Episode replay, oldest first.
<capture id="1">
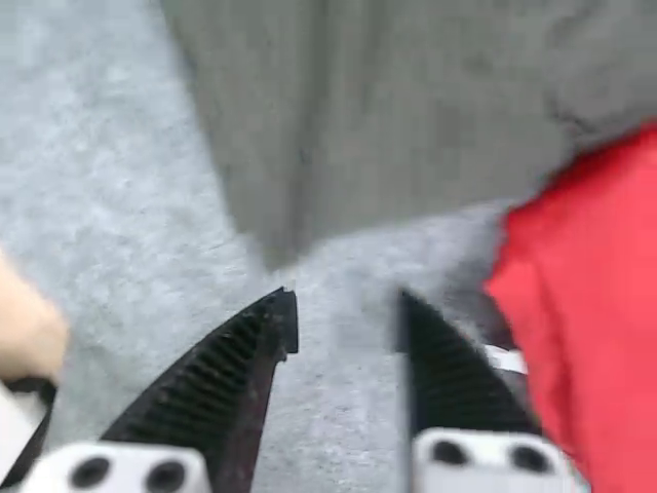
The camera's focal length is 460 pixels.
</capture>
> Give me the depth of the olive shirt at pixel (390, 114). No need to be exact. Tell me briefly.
Looks like 15 centimetres.
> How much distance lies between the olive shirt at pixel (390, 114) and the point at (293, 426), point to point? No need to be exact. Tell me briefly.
Just about 13 centimetres.
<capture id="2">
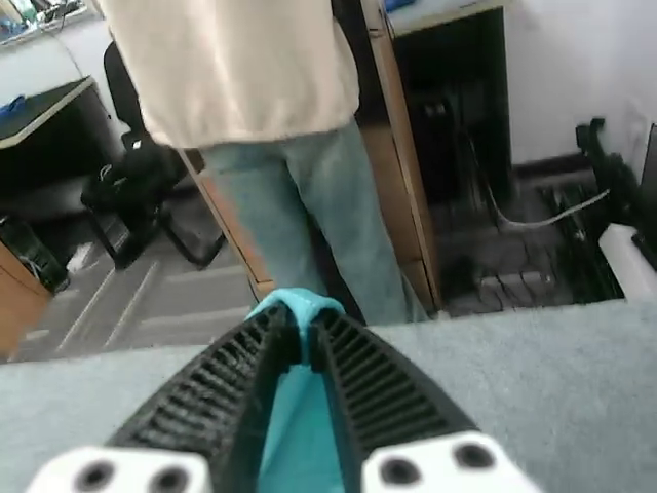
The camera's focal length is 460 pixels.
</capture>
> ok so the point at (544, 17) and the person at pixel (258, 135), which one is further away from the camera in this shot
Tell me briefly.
It's the point at (544, 17).
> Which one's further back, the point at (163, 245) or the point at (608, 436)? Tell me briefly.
The more distant is the point at (163, 245).
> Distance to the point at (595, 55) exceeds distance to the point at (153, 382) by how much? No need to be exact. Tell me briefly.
Around 85 centimetres deeper.
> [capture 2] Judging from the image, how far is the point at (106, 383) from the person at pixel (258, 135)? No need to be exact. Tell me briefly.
It's about 40 centimetres.
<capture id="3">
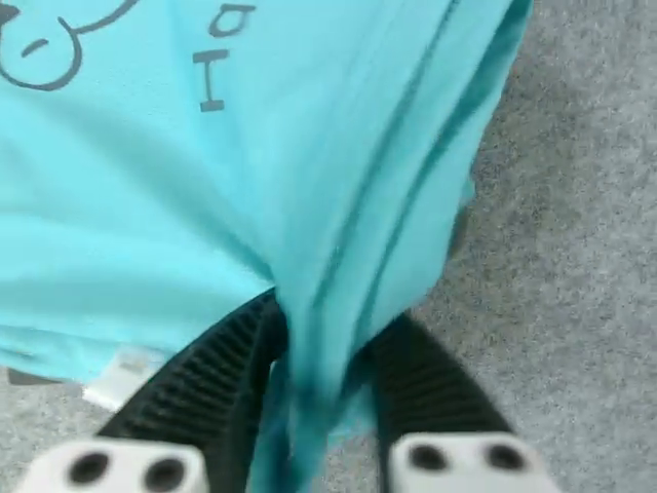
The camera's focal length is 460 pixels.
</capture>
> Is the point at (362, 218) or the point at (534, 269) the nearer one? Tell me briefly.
The point at (362, 218), by the look of it.
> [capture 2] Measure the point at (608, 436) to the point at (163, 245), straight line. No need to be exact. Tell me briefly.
~196 centimetres
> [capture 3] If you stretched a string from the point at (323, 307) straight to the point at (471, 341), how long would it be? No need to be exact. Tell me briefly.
Roughly 14 centimetres.
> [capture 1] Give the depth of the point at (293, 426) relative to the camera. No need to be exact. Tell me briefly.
Roughly 20 centimetres from the viewpoint.
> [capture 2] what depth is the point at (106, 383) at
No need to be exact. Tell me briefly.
Depth: 53 centimetres.
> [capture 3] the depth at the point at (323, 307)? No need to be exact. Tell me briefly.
Roughly 13 centimetres from the viewpoint.
